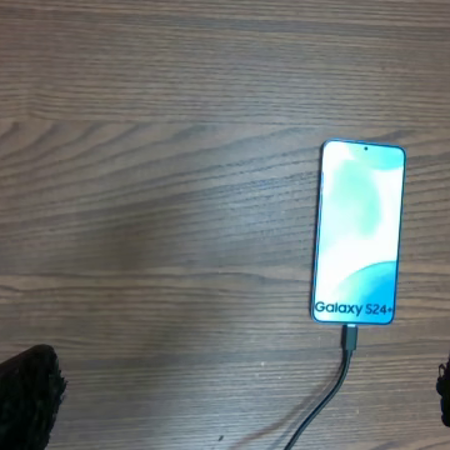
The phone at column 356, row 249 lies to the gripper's right.
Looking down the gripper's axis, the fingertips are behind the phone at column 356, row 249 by 23.7 cm.
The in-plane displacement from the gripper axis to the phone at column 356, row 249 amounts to 8.4 cm to the right and 10.1 cm down.
